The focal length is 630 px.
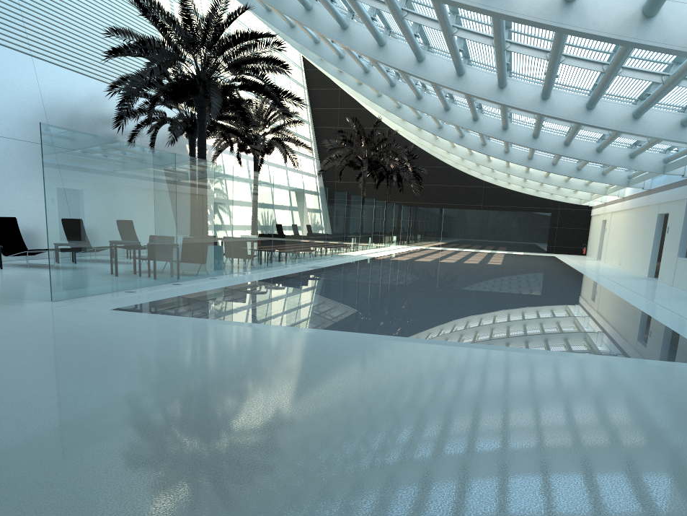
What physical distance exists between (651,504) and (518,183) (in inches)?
1423

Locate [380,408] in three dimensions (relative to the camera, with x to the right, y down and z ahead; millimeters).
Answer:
(304, 1199, 4957)

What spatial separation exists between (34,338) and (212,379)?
2738mm

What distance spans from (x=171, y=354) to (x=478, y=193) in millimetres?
40453

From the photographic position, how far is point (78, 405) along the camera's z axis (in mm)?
4638

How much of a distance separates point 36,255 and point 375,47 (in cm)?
1076

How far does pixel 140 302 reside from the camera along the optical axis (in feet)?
35.0

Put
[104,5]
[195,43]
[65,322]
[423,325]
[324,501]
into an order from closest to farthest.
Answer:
[324,501] < [65,322] < [423,325] < [195,43] < [104,5]

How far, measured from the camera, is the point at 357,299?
1269 cm

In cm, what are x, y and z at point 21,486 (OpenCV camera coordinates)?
(-172, 120, 318)

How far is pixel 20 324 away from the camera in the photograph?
7899mm

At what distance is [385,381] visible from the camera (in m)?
5.85

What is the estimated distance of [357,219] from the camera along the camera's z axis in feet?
97.1

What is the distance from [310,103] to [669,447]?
149 feet

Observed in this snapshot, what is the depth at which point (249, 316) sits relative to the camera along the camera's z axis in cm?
975

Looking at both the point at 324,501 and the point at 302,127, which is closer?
the point at 324,501

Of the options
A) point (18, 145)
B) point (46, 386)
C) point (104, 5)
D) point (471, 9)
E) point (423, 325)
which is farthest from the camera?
point (104, 5)

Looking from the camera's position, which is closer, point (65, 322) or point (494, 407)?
point (494, 407)

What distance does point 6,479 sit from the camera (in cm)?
326

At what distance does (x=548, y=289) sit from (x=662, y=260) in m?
6.89

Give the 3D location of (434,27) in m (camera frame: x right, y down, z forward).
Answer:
(1.61, -3.98, 12.11)

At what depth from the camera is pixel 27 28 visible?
19.9m

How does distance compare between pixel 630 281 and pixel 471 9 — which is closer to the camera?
pixel 471 9
